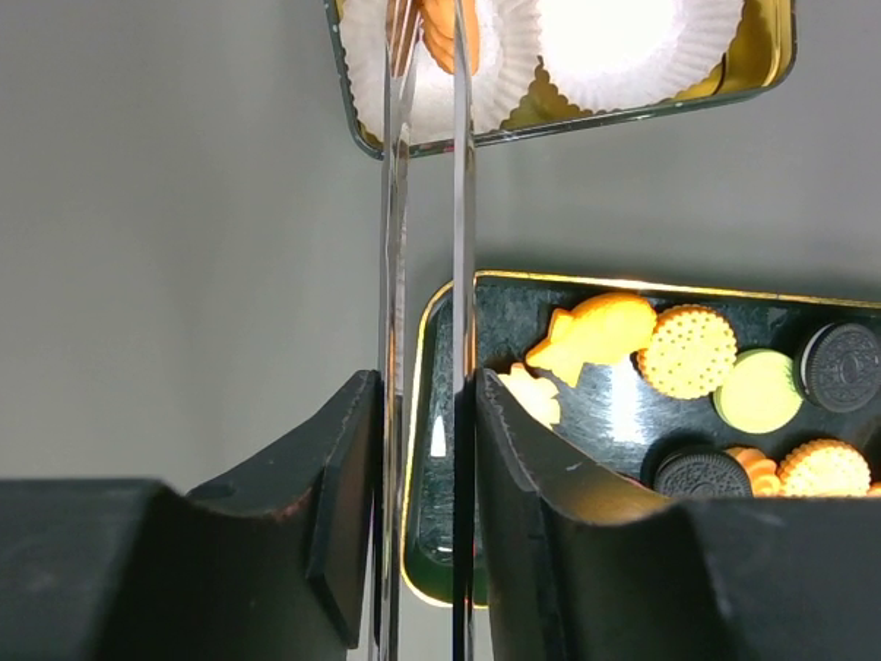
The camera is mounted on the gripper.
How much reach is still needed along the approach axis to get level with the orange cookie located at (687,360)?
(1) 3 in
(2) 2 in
1
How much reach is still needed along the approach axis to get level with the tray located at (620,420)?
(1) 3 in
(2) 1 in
1
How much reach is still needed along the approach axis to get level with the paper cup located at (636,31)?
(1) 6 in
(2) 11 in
1
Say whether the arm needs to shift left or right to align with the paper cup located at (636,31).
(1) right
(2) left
1
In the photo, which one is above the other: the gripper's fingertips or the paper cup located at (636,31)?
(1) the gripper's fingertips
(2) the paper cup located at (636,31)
2
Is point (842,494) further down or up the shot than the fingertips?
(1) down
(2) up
1
